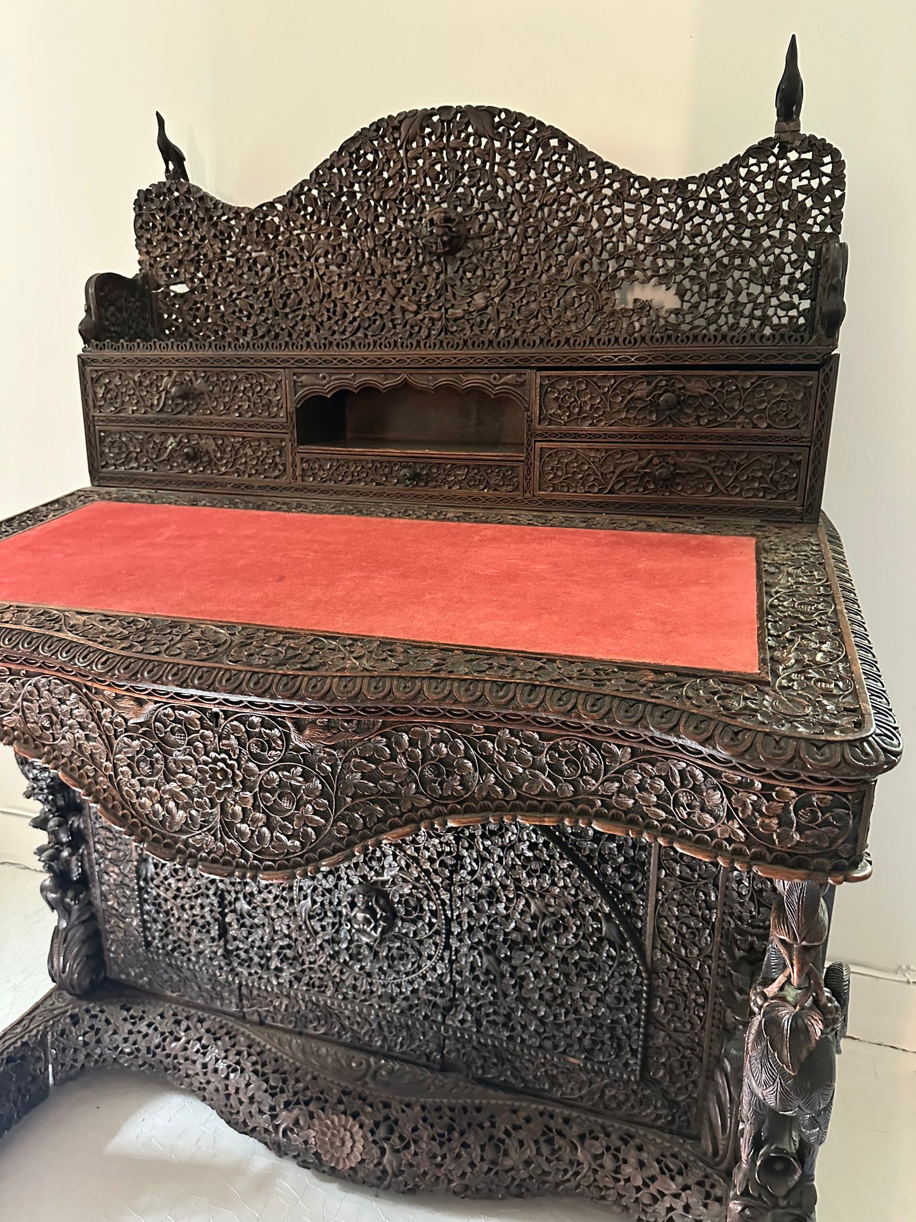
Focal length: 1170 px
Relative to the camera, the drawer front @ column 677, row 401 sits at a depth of 1.59 m.
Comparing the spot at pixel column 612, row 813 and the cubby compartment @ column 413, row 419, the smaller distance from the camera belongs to the spot at pixel column 612, row 813.
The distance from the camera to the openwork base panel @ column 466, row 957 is 1.66 m.
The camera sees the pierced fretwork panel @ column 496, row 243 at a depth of 1.67 m.
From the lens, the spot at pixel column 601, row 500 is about 1.65 m away.
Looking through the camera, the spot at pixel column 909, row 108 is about 1.66 m away.
